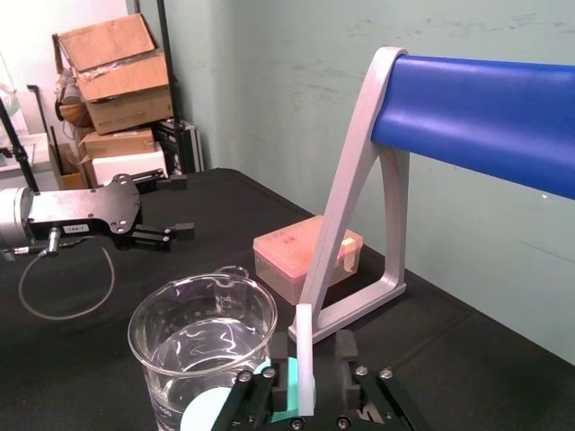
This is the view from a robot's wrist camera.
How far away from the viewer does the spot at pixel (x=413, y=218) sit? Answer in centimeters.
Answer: Roughly 78.7 centimeters from the viewpoint.
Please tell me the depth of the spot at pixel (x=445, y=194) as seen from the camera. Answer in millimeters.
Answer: About 705 millimeters from the camera.
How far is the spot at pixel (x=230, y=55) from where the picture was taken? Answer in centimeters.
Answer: I'd estimate 125.5 centimeters.
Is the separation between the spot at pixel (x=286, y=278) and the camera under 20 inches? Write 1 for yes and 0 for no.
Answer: 1
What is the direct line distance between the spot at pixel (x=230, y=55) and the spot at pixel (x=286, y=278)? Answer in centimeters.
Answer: Roughly 109.7 centimeters.
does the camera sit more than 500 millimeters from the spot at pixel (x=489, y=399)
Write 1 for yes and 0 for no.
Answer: 0
